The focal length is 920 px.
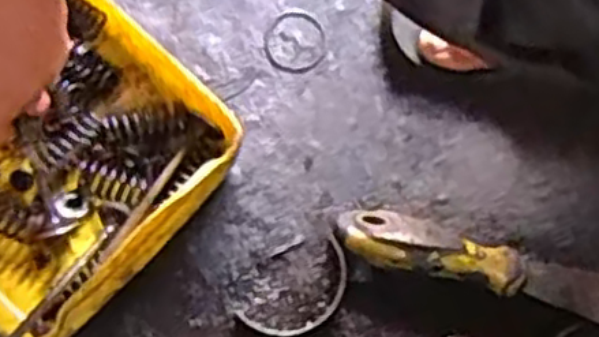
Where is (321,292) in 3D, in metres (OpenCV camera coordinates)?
(0.013, 0.074, 0.554)

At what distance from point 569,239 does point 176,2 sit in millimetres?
285

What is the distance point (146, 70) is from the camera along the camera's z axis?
1.866 ft

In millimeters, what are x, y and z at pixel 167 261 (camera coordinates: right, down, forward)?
(-80, 56, 554)

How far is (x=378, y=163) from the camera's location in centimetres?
57.1

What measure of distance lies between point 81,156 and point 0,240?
7.0 centimetres

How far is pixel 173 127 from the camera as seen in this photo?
1.827ft

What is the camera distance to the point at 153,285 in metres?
0.551

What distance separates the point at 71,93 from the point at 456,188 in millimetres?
240

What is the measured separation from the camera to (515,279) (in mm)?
534

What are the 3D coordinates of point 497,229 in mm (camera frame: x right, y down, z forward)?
(119, 37, 564)

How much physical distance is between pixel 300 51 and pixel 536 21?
12.68 inches

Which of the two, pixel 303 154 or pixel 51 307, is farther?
pixel 303 154

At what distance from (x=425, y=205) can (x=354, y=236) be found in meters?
0.055

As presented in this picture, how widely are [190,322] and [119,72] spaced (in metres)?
0.161

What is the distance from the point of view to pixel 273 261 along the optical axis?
558 mm

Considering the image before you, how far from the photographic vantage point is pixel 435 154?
57.4 centimetres

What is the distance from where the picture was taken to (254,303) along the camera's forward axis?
0.551 metres

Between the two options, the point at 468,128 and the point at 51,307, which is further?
the point at 468,128

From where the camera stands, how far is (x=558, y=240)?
0.565 metres
